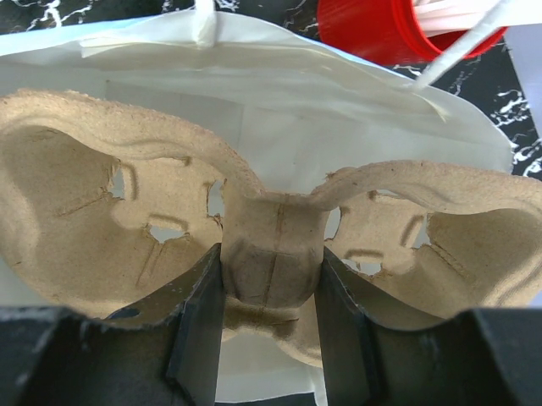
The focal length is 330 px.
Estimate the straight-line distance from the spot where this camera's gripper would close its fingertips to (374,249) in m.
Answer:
0.054

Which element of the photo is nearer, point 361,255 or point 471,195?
point 471,195

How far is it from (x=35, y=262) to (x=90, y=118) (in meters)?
0.075

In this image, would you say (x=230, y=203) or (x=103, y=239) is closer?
(x=230, y=203)

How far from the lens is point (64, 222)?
13.9cm

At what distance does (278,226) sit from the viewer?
11.3cm

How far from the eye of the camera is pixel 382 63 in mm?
326

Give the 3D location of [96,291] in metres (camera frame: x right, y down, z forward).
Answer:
(-0.080, 0.038, 0.148)

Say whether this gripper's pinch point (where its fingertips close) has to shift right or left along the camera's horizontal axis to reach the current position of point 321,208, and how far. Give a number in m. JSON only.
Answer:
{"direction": "right", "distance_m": 0.017}

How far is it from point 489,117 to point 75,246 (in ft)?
1.741

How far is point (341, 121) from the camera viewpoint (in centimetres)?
30.0

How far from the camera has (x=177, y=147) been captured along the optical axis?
0.335ft

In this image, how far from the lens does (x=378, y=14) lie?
0.267 metres

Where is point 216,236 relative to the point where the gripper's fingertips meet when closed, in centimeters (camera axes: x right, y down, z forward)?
(-2.7, -0.4, 1.9)

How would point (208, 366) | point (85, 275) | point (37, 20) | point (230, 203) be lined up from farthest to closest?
point (37, 20) > point (85, 275) > point (230, 203) > point (208, 366)

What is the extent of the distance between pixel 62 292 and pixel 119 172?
59 millimetres

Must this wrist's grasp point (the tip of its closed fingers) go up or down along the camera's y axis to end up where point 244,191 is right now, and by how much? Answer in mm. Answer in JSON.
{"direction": "up", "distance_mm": 24}

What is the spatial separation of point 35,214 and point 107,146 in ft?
0.163

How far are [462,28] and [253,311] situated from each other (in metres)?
0.278

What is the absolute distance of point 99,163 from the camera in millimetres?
148

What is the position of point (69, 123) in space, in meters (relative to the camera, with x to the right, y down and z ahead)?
(-0.062, -0.025, 0.099)

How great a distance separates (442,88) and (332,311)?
43.7 centimetres

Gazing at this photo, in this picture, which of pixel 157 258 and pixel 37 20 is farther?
pixel 37 20

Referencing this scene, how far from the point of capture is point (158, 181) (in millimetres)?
156

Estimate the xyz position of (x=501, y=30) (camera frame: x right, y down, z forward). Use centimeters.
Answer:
(17.6, -13.7, 25.4)

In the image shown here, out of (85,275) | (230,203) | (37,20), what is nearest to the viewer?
(230,203)

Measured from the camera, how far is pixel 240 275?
4.79 inches
